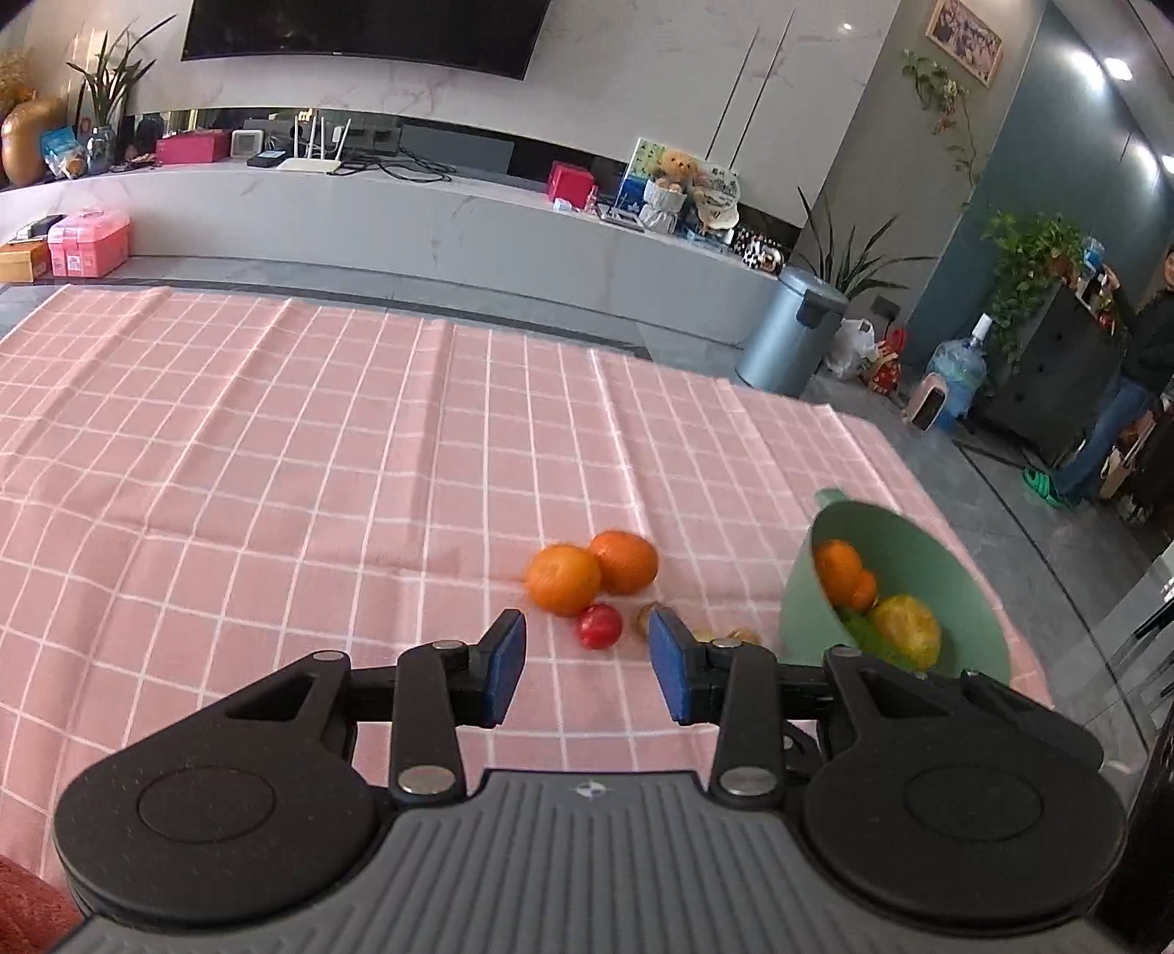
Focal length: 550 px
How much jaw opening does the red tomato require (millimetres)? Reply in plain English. The red tomato: about 27 millimetres.
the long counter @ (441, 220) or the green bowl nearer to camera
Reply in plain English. The green bowl is closer.
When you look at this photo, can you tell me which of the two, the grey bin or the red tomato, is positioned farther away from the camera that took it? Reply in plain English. I think the grey bin.
